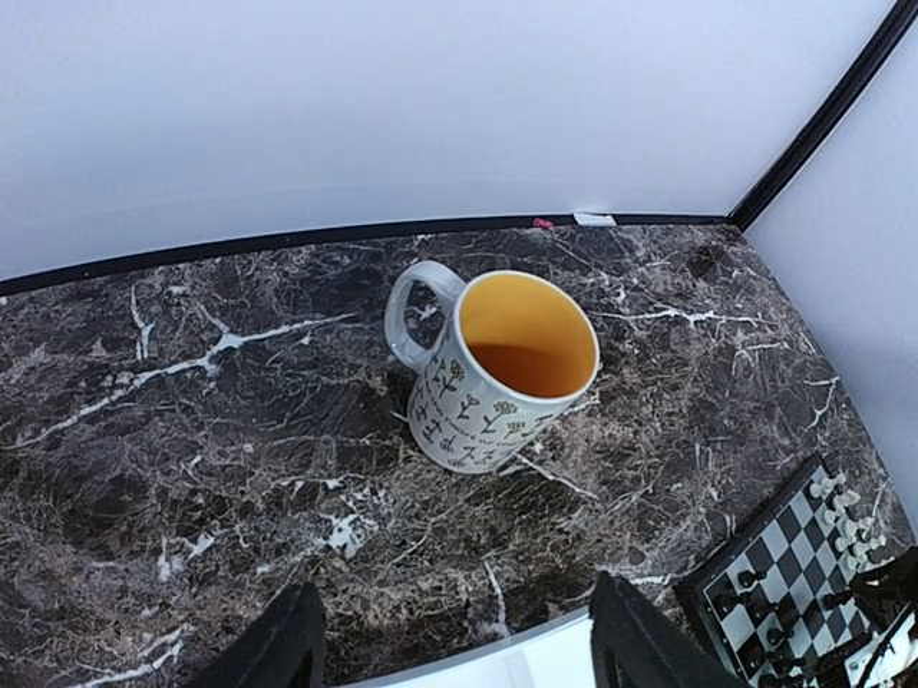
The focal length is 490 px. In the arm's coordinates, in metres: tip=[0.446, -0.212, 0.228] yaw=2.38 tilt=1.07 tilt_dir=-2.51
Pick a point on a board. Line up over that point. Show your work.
Board: pixel (785, 543)
Spot straight below the gripper: (349, 635)
Error right in the picture ≈ 0.387 m
Error up in the picture ≈ 0.048 m
Picture right, in the arm's axes = (cos(yaw), sin(yaw)) = (cos(2.38), sin(2.38)) = (-0.724, 0.690)
Picture up, in the arm's axes = (-sin(yaw), cos(yaw)) = (-0.690, -0.724)
Move = error right × picture right + error up × picture up = 0.387 × (-0.724, 0.690) + 0.048 × (-0.690, -0.724) = (-0.313, 0.232) m
Goal = tip + move = (0.446, -0.212) + (-0.313, 0.232) = (0.133, 0.020) m
Length of the move = √((-0.313)² + 0.232²) = 0.390 m
Lined up already (within 0.02 m)? 0.390 ≥ 0.02, so no
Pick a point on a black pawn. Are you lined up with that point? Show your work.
Black pawn: pixel (748, 579)
Spot straight below the gripper: (349, 635)
Error right in the picture ≈ 0.317 m
Error up in the picture ≈ 0.021 m
Picture right, in the arm's axes = (cos(yaw), sin(yaw)) = (cos(2.38), sin(2.38)) = (-0.724, 0.690)
Picture up, in the arm's axes = (-sin(yaw), cos(yaw)) = (-0.690, -0.724)
Move = error right × picture right + error up × picture up = 0.317 × (-0.724, 0.690) + 0.021 × (-0.690, -0.724) = (-0.244, 0.204) m
Goal = tip + move = (0.446, -0.212) + (-0.244, 0.204) = (0.202, -0.008) m
Length of the move = √((-0.244)² + 0.204²) = 0.318 m
Lined up (within 0.02 m)? 0.318 ≥ 0.02, so no
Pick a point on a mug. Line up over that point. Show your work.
Mug: pixel (511, 359)
Spot straight below the gripper: (349, 635)
Error right in the picture ≈ 0.091 m
Error up in the picture ≈ 0.179 m
Picture right, in the arm's axes = (cos(yaw), sin(yaw)) = (cos(2.38), sin(2.38)) = (-0.724, 0.690)
Picture up, in the arm's axes = (-sin(yaw), cos(yaw)) = (-0.690, -0.724)
Move = error right × picture right + error up × picture up = 0.091 × (-0.724, 0.690) + 0.179 × (-0.690, -0.724) = (-0.189, -0.067) m
Goal = tip + move = (0.446, -0.212) + (-0.189, -0.067) = (0.257, -0.279) m
Length of the move = √((-0.189)² + (-0.067)²) = 0.201 m
Lined up already (within 0.02 m)? 0.201 ≥ 0.02, so no
